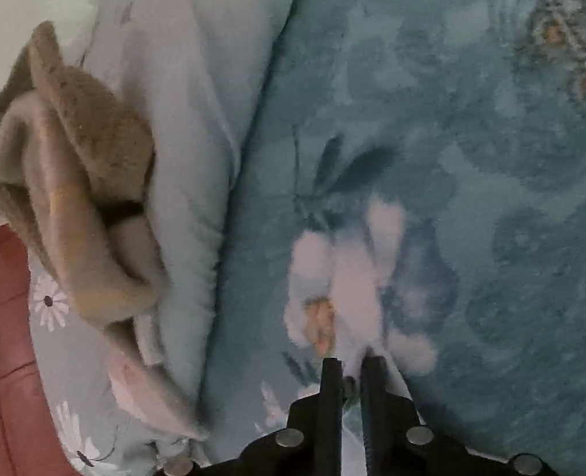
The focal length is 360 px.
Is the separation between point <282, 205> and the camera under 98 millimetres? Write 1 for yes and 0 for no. 0
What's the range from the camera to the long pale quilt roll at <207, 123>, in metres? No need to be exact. approx. 0.16 metres
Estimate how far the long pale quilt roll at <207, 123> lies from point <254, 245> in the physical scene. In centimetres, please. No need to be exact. approx. 7 centimetres
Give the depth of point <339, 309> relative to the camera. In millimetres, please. approx. 139 millimetres
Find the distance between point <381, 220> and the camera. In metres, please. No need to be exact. approx. 0.11 metres
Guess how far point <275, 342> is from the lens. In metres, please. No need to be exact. approx. 0.19 metres
